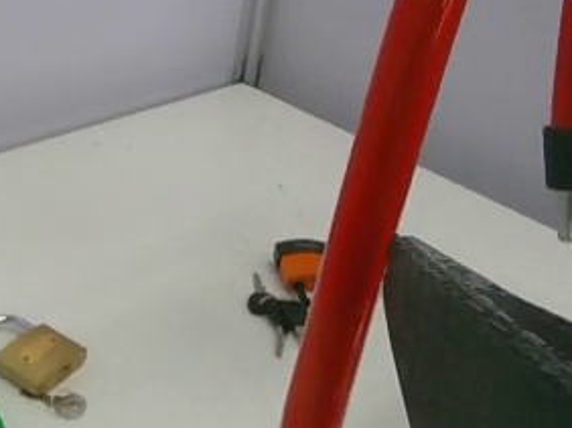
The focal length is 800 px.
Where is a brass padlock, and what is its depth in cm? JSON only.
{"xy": [39, 355], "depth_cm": 51.8}
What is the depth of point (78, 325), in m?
0.571
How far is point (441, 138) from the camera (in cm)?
87.3
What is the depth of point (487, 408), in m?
0.100
